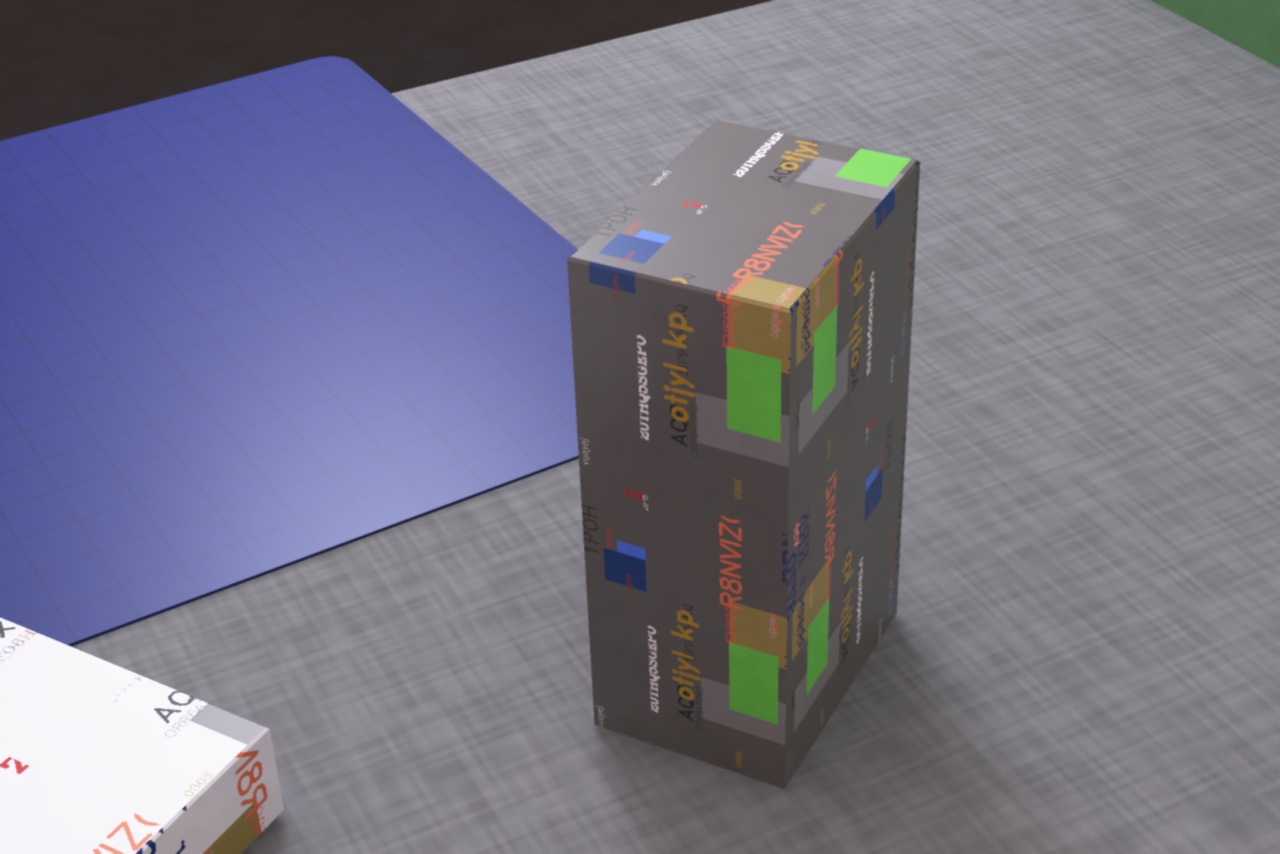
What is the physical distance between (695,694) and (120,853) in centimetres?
16.4

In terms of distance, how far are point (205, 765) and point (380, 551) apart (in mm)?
144

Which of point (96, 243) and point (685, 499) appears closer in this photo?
point (685, 499)

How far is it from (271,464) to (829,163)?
0.263 metres

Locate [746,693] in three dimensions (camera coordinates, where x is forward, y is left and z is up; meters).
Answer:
(0.576, -0.030, -0.075)

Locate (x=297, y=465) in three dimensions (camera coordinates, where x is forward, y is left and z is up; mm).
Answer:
(728, 122, -14)

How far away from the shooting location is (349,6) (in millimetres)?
2591

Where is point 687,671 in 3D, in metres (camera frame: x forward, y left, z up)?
(0.582, -0.014, -0.069)

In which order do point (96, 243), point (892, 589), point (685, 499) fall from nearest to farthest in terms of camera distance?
point (685, 499) → point (892, 589) → point (96, 243)

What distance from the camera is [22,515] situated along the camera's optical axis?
70.8 centimetres

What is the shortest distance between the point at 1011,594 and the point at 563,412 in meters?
0.183

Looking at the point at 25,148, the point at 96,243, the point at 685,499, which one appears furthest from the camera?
the point at 25,148

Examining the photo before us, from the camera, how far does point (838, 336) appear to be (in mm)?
534

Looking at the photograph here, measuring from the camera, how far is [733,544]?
0.548 m

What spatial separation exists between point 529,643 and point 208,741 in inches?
4.68

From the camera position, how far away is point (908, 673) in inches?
24.78

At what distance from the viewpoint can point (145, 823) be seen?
53.9 cm

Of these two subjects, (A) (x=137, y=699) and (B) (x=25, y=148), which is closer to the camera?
(A) (x=137, y=699)

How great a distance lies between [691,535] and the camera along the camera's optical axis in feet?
1.815

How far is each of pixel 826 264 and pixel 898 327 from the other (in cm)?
7.1

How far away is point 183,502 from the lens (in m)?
0.712

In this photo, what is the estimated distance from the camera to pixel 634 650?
588 mm

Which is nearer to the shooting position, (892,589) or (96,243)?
(892,589)
